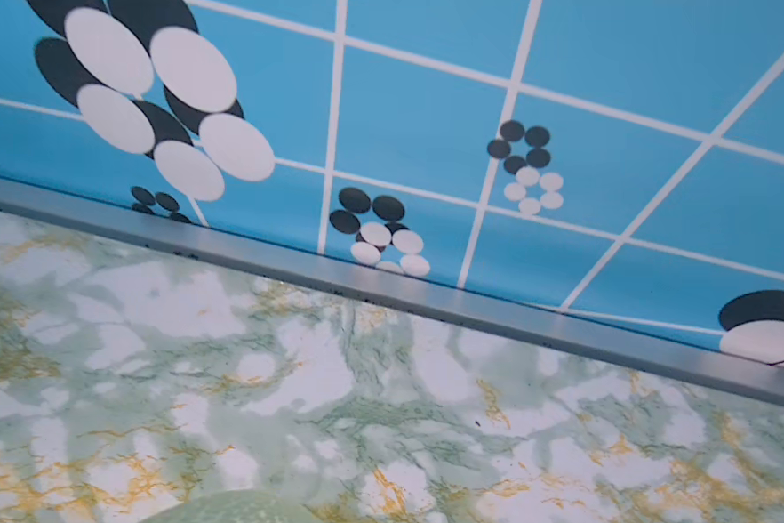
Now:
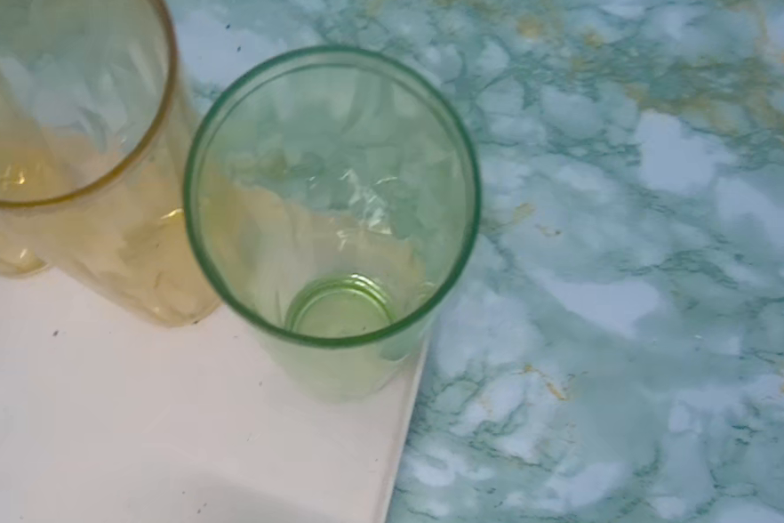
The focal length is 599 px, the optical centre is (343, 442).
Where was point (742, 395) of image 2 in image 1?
out of view
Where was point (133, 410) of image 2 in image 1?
out of view
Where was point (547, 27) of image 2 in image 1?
out of view
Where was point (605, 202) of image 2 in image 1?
out of view
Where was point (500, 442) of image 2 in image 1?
out of view
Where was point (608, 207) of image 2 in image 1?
out of view
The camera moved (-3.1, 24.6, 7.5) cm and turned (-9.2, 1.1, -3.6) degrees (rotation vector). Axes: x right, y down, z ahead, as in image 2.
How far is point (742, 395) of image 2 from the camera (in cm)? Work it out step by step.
In image 1: out of view, so can't triangulate
Depth by eye: about 31.2 cm
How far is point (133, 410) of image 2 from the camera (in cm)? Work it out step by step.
In image 1: out of view, so can't triangulate
Depth by eye: about 29.8 cm
